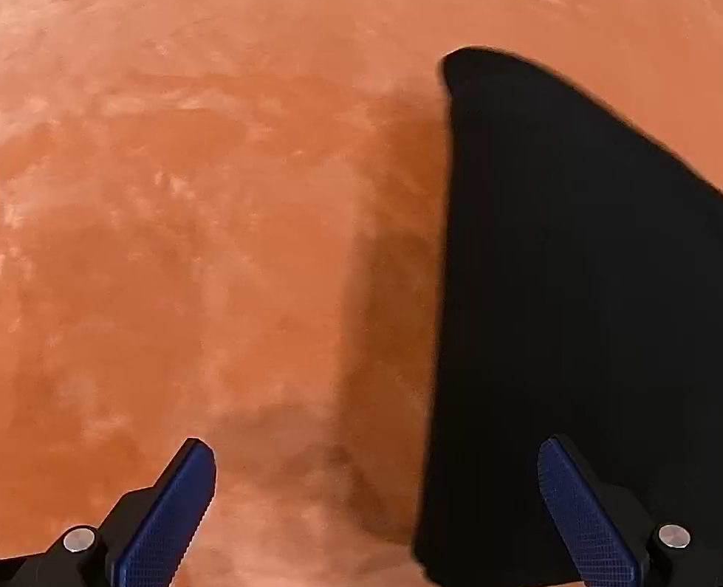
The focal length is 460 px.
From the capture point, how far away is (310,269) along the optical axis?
0.663 feet

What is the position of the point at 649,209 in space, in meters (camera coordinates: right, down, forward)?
(0.165, -0.051, 0.222)

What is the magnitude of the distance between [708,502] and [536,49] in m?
0.312

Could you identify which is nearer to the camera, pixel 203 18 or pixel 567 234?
pixel 567 234

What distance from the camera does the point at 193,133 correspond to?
8.77 inches

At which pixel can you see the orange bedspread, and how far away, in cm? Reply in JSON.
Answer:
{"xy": [154, 195], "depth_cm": 20.8}

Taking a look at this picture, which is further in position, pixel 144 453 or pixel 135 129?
pixel 135 129

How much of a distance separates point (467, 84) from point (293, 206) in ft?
0.429

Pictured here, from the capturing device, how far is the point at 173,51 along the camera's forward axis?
0.804 feet

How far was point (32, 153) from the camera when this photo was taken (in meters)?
0.213

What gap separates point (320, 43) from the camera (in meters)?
0.254

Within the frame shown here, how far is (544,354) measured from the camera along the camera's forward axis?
19.0 cm

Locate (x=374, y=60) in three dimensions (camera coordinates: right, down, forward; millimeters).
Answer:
(6, -142, 252)

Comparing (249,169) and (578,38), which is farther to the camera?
(578,38)

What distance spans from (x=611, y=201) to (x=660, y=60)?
21.8cm

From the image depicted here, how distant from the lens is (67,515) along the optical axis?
0.508 feet

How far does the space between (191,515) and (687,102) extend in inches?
16.78

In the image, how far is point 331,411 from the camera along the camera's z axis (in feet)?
0.598
